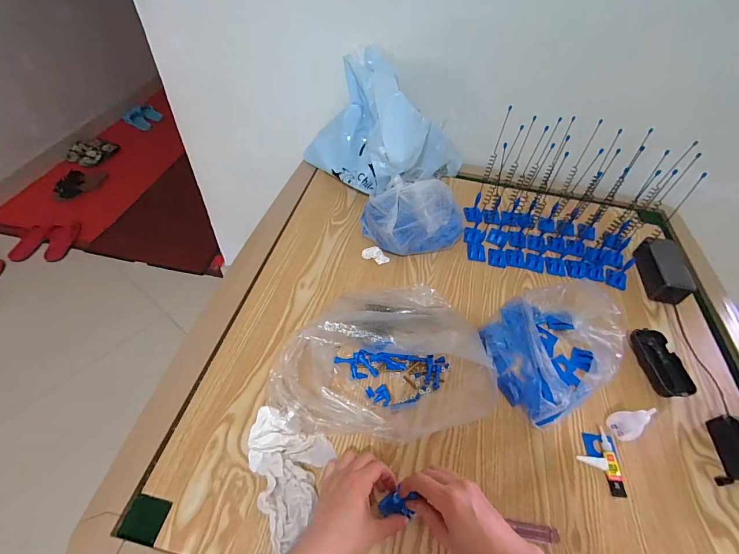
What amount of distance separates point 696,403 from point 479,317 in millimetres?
342

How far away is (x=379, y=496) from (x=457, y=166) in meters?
0.750

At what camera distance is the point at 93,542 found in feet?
1.281

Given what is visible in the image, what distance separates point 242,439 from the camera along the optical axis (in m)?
0.465

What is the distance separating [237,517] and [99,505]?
163mm

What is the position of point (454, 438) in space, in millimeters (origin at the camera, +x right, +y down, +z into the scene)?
(116, 220, 484)

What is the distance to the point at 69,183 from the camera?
2.101m

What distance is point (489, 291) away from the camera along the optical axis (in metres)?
0.656

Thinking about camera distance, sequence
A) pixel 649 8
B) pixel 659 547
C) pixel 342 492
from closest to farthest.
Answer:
pixel 342 492 → pixel 659 547 → pixel 649 8

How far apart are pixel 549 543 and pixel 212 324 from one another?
54.5 cm

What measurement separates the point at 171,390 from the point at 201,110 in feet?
3.082

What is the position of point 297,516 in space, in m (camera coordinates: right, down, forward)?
(-0.082, 0.274, 0.409)

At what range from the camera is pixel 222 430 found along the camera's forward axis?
1.537ft

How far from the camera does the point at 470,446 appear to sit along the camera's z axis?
0.480 meters

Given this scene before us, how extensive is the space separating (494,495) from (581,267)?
45.7cm

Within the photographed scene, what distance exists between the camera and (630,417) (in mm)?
469

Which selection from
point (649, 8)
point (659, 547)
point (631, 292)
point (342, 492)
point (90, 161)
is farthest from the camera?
point (90, 161)

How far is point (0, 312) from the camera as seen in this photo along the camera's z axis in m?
1.573

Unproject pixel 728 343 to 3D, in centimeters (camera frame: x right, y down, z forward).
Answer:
(62.9, 11.5, 62.0)

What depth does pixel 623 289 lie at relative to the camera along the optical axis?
0.676 m

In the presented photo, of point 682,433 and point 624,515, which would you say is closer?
point 624,515

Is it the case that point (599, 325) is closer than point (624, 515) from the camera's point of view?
No
